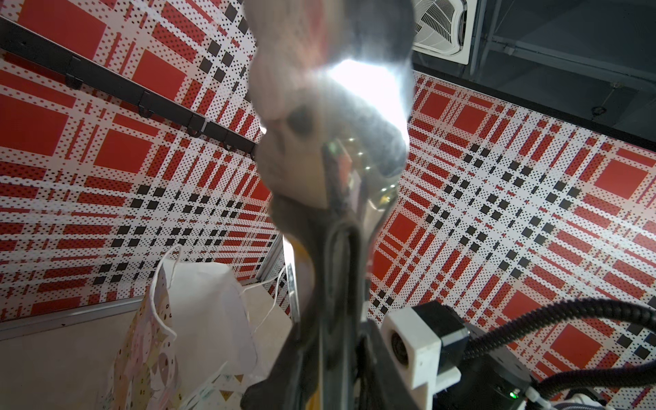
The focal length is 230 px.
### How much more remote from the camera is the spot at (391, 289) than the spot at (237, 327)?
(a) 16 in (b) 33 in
(a)

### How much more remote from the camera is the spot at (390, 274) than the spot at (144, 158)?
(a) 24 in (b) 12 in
(b)

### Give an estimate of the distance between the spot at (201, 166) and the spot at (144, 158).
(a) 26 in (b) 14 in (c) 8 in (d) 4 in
(d)

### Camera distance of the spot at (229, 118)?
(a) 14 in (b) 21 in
(b)

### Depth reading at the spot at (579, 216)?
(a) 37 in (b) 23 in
(b)

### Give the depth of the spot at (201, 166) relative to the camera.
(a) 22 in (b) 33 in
(a)

